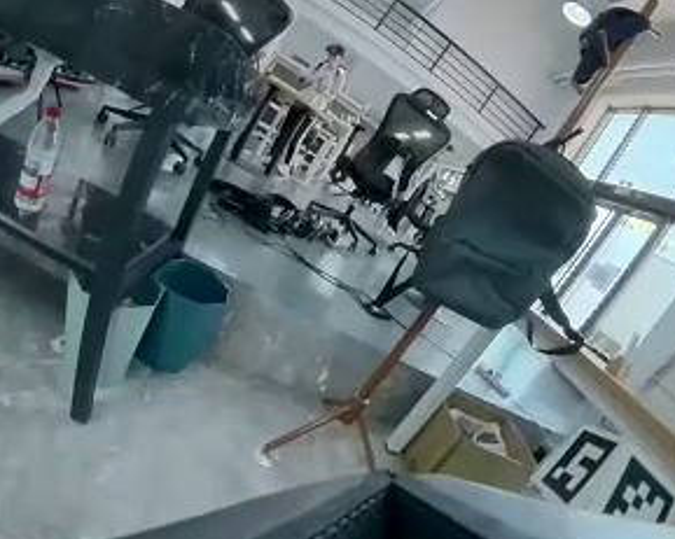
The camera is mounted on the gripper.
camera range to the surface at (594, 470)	0.17m
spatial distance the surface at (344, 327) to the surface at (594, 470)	1.12m
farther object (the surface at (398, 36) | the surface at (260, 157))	the surface at (398, 36)
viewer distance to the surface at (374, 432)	1.32m
